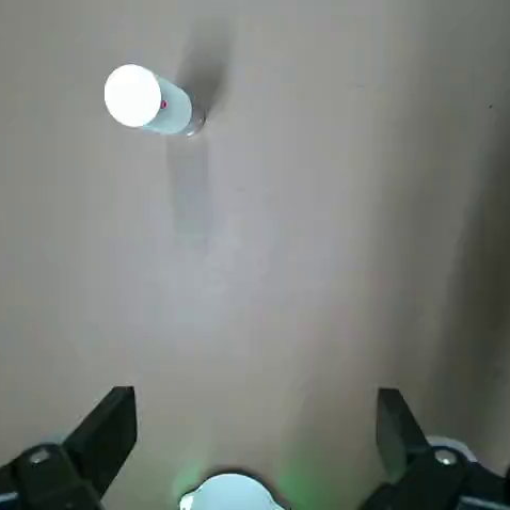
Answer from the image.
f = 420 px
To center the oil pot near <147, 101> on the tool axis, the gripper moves 13.2cm left and 17.6cm up.
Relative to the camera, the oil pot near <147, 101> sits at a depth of 41.7cm.
